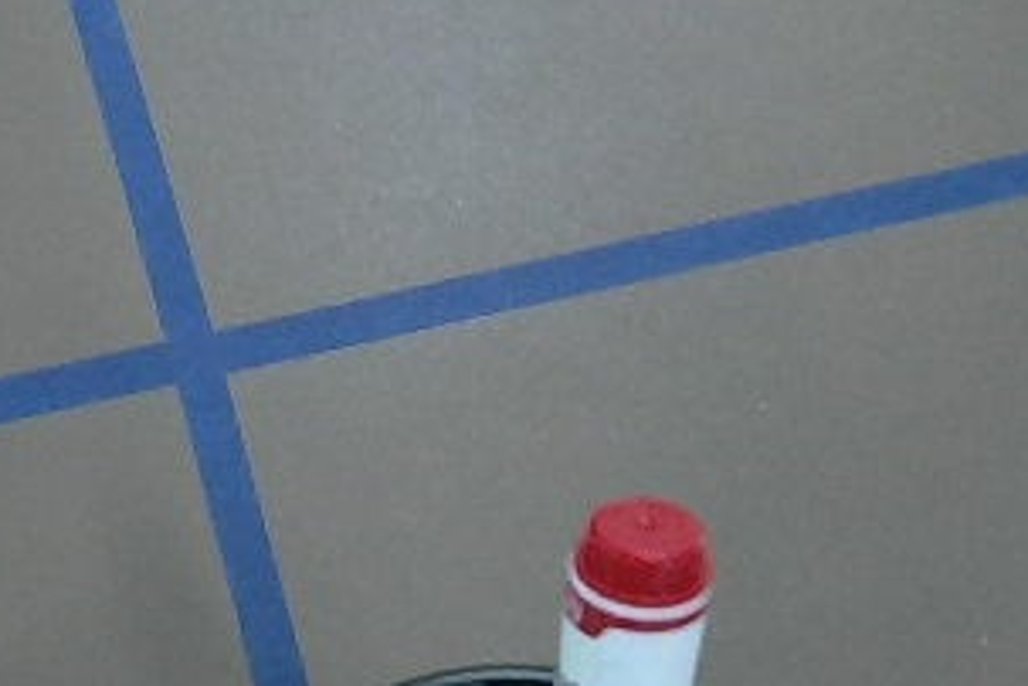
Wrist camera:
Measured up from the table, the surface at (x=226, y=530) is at zero centimetres.
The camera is twenty-nine centimetres above the table.
